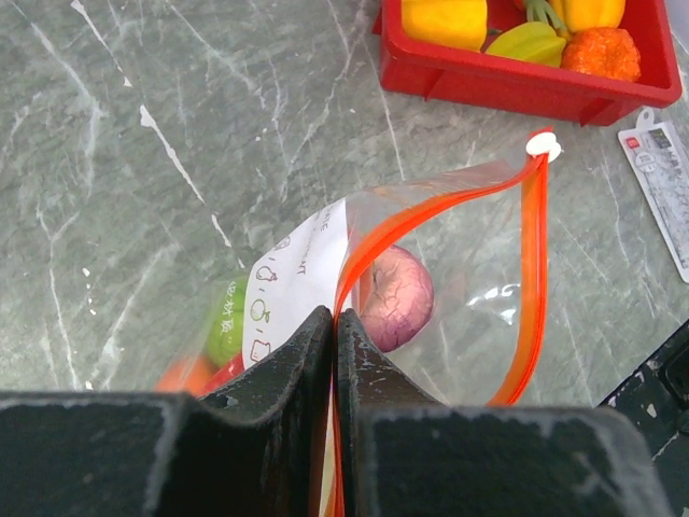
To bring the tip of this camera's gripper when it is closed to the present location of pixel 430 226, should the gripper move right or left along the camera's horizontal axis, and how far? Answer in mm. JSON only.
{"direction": "right", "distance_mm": 81}

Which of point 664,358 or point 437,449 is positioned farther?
point 664,358

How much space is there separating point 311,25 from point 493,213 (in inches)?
9.93

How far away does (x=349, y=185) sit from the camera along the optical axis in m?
0.41

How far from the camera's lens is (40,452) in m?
0.03

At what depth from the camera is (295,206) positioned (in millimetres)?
397

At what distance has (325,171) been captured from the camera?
41.1 centimetres

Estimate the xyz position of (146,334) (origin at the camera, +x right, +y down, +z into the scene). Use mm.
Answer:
(-146, 56, 345)

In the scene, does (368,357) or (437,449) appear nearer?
(437,449)

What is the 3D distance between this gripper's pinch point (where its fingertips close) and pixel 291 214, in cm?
25.4

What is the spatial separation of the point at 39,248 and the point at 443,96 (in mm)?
369

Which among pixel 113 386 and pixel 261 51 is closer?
pixel 113 386

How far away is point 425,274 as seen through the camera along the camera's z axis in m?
0.30

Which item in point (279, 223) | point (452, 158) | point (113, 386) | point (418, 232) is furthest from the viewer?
point (452, 158)

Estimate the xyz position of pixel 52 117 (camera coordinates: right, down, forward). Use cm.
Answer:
(-23.3, -11.2, 37.2)

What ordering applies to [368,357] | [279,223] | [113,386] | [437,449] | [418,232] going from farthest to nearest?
[418,232] → [279,223] → [113,386] → [368,357] → [437,449]

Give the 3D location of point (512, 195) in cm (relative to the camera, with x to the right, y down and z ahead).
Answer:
(16.4, -6.1, 44.8)

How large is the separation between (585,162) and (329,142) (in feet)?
0.89

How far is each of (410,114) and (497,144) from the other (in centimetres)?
9.4

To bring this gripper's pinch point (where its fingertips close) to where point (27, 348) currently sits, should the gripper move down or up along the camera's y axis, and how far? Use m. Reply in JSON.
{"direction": "down", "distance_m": 0.044}

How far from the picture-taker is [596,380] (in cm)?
41.5

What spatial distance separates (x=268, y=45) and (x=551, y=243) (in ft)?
1.07

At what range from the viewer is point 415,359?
384 mm

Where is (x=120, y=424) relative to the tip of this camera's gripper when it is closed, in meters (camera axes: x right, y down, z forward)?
(-0.013, -0.006, -0.115)

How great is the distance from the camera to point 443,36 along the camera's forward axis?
0.41 meters

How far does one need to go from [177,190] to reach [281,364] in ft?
1.04

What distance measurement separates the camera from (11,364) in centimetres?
32.1
